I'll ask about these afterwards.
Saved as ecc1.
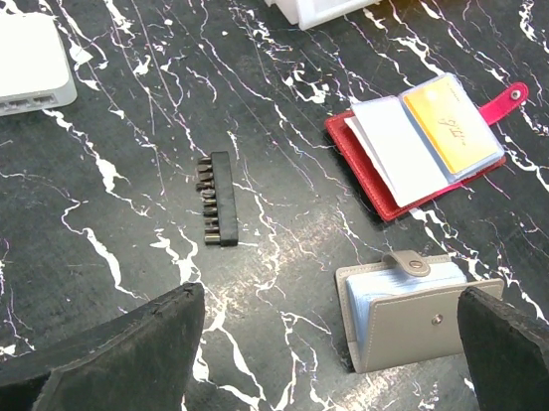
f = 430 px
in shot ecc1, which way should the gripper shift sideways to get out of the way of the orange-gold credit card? left
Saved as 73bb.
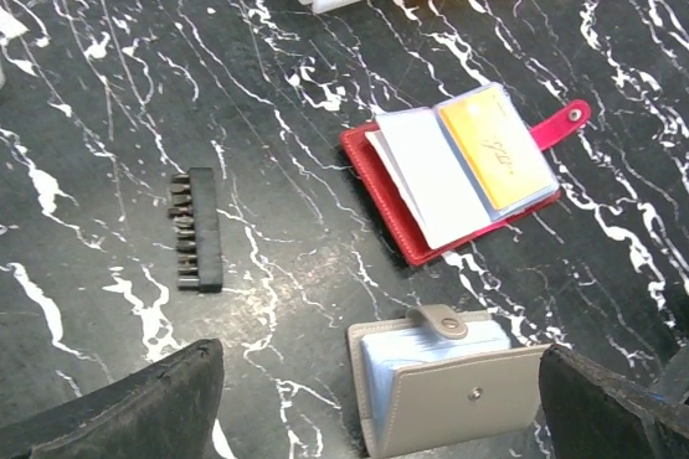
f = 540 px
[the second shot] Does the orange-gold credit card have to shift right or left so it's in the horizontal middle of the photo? left
